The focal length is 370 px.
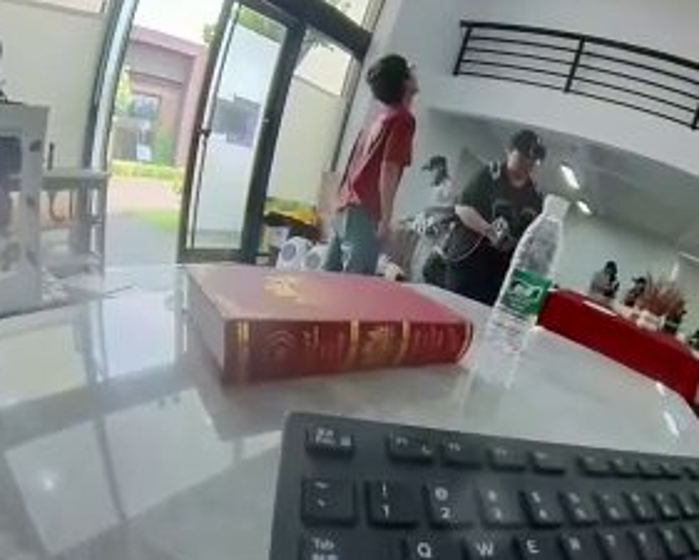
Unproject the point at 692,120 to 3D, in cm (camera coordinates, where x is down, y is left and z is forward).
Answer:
(-190.3, -331.0, 290.8)

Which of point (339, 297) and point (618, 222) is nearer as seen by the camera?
point (339, 297)

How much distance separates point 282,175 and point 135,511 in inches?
155.89

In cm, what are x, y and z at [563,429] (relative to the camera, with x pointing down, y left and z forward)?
(13.5, -20.2, 29.6)

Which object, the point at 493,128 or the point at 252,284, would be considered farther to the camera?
the point at 493,128

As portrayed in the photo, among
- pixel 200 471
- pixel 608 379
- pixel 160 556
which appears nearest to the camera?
pixel 160 556

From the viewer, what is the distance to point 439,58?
4437 mm

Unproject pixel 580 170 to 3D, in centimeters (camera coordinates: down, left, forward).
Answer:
(-165.9, -303.7, 462.2)

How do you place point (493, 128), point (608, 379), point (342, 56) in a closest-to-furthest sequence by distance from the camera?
point (608, 379), point (342, 56), point (493, 128)

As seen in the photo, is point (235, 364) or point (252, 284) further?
point (252, 284)

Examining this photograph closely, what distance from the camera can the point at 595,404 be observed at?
37.9cm

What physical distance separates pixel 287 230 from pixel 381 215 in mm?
2043

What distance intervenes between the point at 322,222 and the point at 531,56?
10.309 feet

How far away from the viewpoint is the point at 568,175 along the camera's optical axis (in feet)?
16.634

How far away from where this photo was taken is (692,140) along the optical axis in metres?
2.863

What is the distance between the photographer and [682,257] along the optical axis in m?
5.253

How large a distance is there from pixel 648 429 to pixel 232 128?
11.965ft

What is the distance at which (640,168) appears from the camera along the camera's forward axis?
3.474 metres

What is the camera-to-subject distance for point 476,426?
0.897ft

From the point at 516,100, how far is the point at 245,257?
3381 millimetres

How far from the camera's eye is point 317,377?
0.302 m

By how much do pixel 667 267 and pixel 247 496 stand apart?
289.91 inches

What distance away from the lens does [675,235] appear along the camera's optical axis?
4952mm
